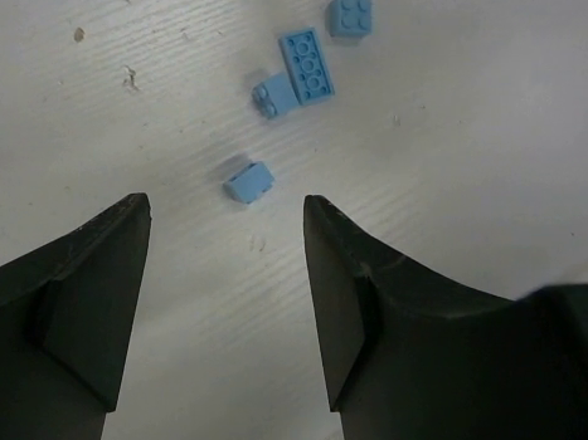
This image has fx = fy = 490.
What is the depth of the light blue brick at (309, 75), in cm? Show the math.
True size ≈ 3.3 cm
Endpoints: (295, 31), (318, 102)
Size in the image = sqrt((318 - 295)^2 + (102 - 31)^2) = 75 px
Distance = focal length * true size / size in the image = 490 * 3.3 / 75 = 21.6 cm
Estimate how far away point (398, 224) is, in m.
0.224
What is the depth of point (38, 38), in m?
0.195
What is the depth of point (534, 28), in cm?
24.8
